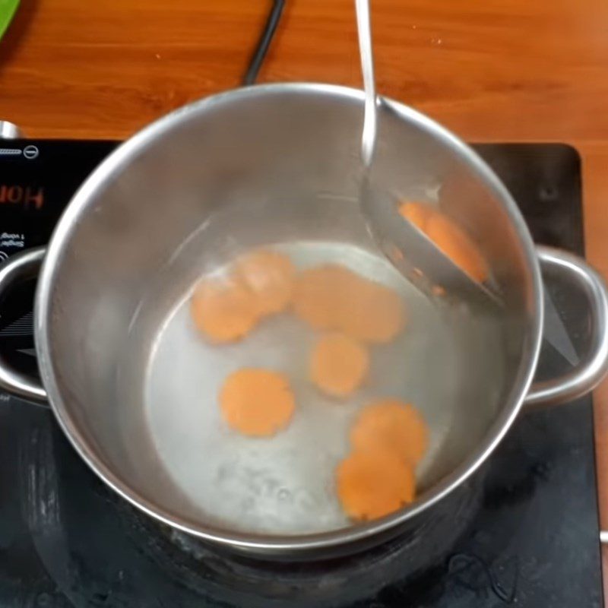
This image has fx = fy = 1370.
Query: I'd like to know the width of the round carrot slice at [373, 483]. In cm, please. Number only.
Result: 4.0
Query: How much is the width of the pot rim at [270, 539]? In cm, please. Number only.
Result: 21.1
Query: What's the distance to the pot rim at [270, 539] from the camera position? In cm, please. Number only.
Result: 57.9
